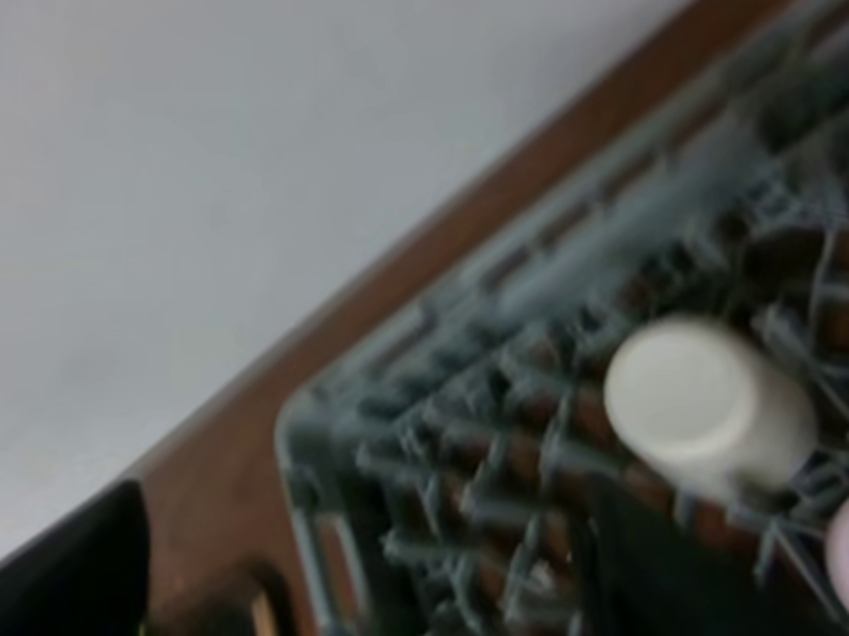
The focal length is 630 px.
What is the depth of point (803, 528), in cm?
27.7
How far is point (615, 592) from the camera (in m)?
0.080
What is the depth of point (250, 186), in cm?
44.2
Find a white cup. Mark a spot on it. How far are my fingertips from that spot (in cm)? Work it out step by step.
Where the fingertips would meet: pixel (349, 531), depth ≈ 9.5 cm
White cup: pixel (710, 410), depth ≈ 24.1 cm
Ahead = object depth - fingertip depth = 24.1 - 9.5 = 14.6 cm
Right of the fingertips ≈ 13.9 cm
Down from the fingertips ≈ 0.8 cm
Distance = √(ahead² + right² + down²) = √(14.6² + 13.9² + 0.8²) = 20.2 cm
